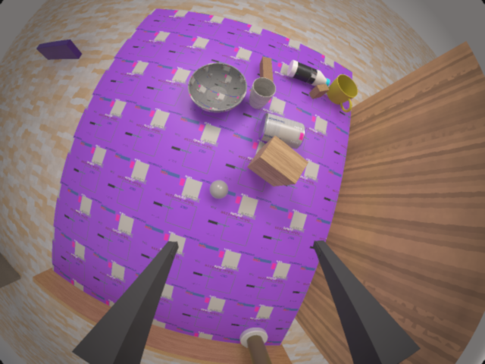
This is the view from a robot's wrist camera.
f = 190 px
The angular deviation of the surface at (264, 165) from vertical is 1 degree.
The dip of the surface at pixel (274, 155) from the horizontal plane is 0 degrees.
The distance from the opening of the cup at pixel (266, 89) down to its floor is 78 millimeters.
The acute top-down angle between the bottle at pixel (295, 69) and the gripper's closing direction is 12 degrees.
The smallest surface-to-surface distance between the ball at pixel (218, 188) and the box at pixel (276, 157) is 73 millimeters.
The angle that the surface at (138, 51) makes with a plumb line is 90 degrees.
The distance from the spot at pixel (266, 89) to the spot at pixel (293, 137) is 161 millimeters.
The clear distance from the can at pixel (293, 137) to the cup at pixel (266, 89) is 28 millimeters.
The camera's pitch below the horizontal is 81 degrees.
